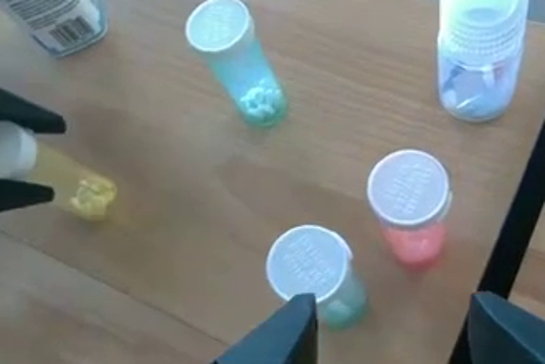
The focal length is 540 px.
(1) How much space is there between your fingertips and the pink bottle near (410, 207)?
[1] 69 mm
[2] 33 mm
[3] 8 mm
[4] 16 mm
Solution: [1] 69 mm
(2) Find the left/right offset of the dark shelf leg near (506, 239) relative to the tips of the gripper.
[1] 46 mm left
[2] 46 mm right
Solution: [2] 46 mm right
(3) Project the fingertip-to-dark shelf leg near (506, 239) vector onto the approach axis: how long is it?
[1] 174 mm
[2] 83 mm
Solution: [2] 83 mm
